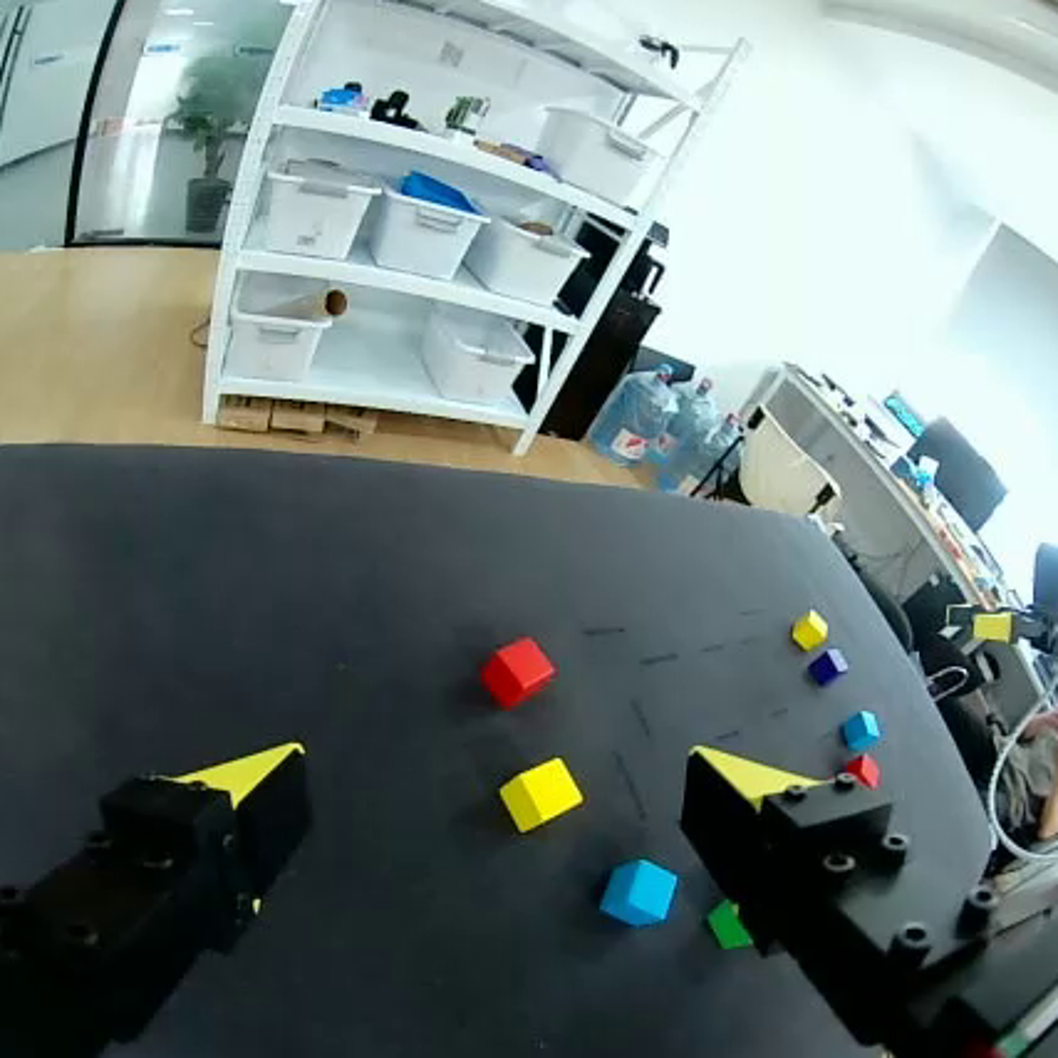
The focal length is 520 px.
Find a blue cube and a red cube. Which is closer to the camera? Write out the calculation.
Blue cube: at (638, 893), depth: about 24.2 cm
Red cube: at (516, 670), depth: about 31.7 cm
Comparison: 24.2 < 31.7
Closer to the camera: blue cube
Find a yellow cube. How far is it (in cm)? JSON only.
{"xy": [538, 794], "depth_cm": 26.6}
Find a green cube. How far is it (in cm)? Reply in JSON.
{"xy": [727, 925], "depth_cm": 25.6}
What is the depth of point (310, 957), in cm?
18.6
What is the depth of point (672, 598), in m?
0.483
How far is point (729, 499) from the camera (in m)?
1.916
